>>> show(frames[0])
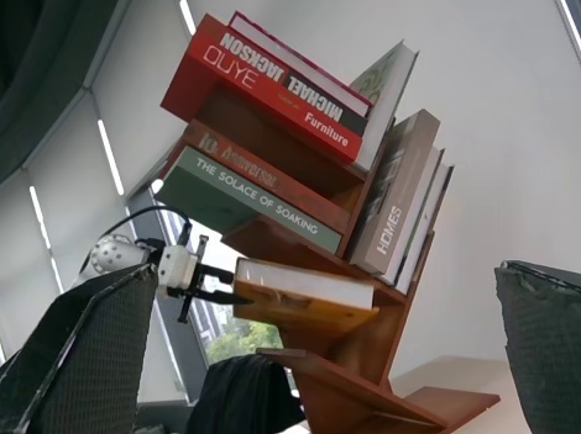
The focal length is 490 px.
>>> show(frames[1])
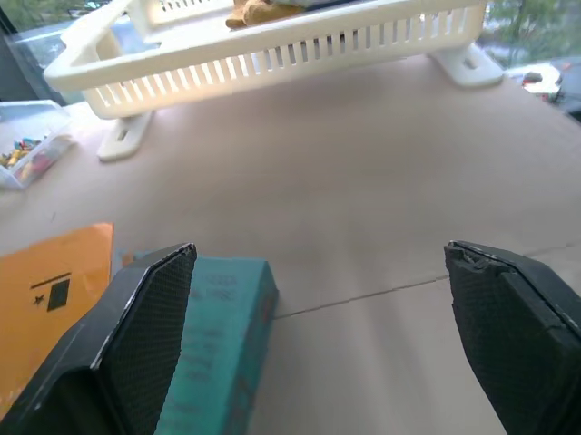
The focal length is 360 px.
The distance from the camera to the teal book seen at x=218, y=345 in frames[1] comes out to 15.2 cm.
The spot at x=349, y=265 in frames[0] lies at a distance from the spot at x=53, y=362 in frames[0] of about 55.0 cm.
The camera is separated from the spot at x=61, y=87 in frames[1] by 25.9 cm.
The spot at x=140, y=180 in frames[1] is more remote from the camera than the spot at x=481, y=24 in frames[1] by 6.0 cm.
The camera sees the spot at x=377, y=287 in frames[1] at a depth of 19.8 cm.
